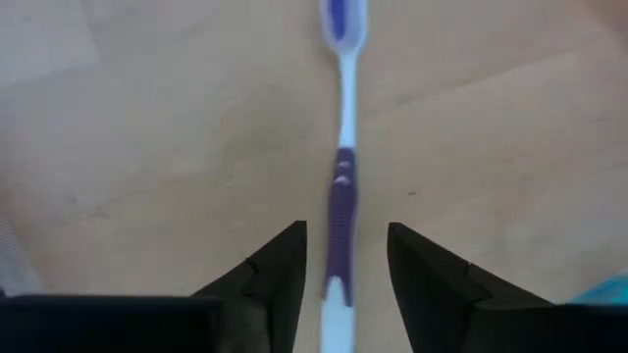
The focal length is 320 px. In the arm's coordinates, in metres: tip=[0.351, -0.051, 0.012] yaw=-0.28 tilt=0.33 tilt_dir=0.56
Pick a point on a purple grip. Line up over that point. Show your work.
Purple grip: at (340, 186)
Spot straight below the gripper: (331, 221)
Error right in the image ≈ 0.004 m
Error up in the image ≈ 0.015 m
Image right, in the arm's axes = (cos(yaw), sin(yaw)) = (cos(-0.28), sin(-0.28)) = (0.961, -0.276)
Image up, in the arm's axes = (-sin(yaw), cos(yaw)) = (0.276, 0.961)
Move = error right × image right + error up × image up = 0.004 × (0.961, -0.276) + 0.015 × (0.276, 0.961) = (0.008, 0.013) m
Target = tip + move = (0.351, -0.051) + (0.008, 0.013) = (0.359, -0.038) m
Length of the move = √(0.008² + 0.013²) = 0.015 m
Already lined up (within 0.02 m)? 0.015 < 0.02, so yes
